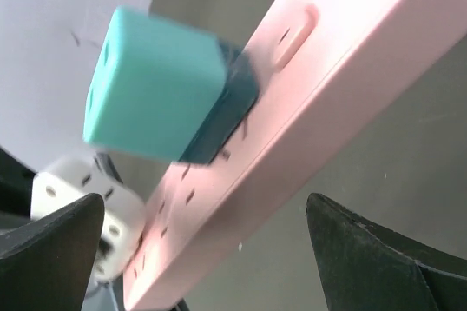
Counting items across the picture from one side, which side, right or left, should you count from for the pink power strip to be counted after the teal plug?
A) right
B) left

B

To slide the teal plug until it touches the pink power strip, which way, right or left, must the teal plug be pushed as seen in the image?
A) right
B) left

A

